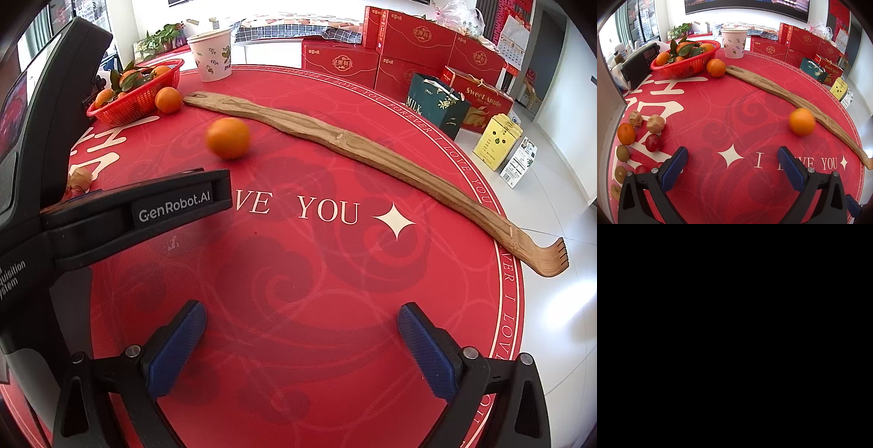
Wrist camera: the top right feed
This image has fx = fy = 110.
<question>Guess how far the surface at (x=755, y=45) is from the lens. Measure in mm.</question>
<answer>975</answer>
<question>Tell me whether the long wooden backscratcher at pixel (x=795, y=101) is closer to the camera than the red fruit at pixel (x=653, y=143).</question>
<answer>No</answer>
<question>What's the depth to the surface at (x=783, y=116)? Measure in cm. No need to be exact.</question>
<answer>14</answer>
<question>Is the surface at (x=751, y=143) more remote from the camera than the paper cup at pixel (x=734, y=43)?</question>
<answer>No</answer>
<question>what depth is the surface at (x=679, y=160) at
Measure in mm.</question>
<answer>88</answer>
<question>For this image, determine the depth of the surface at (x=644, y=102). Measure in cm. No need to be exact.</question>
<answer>16</answer>
